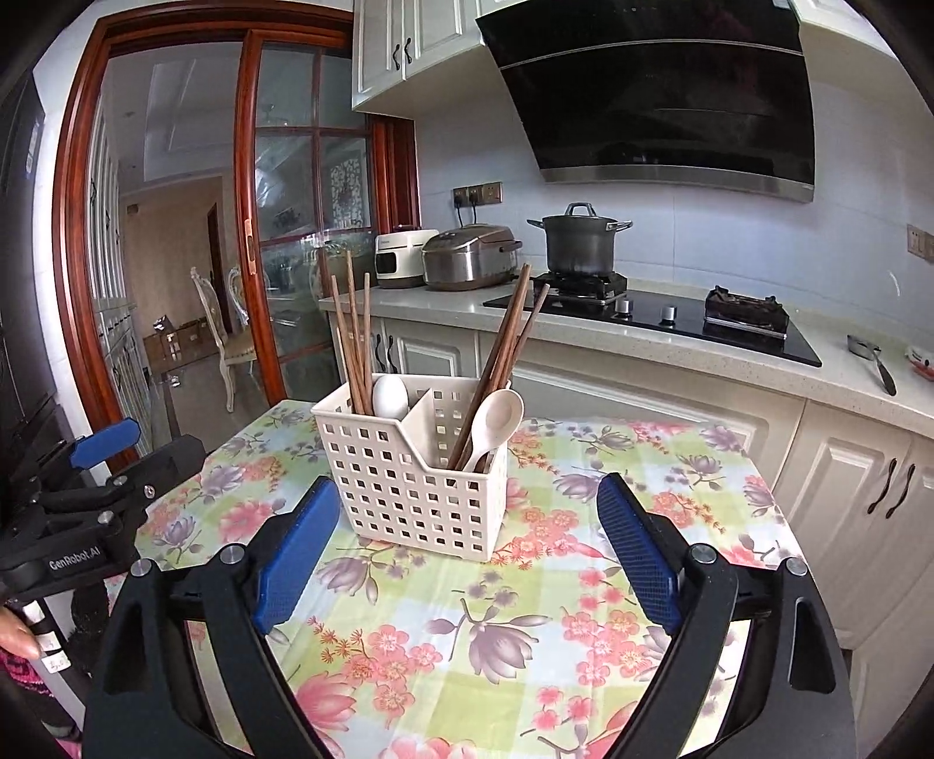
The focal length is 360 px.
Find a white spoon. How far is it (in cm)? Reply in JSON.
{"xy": [497, 417], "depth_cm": 27.3}
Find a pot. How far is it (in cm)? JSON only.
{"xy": [578, 243], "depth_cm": 84.1}
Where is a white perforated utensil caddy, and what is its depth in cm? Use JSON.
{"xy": [397, 488], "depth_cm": 28.9}
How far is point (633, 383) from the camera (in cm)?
65.5
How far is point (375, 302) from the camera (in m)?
1.115
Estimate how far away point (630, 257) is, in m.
1.081
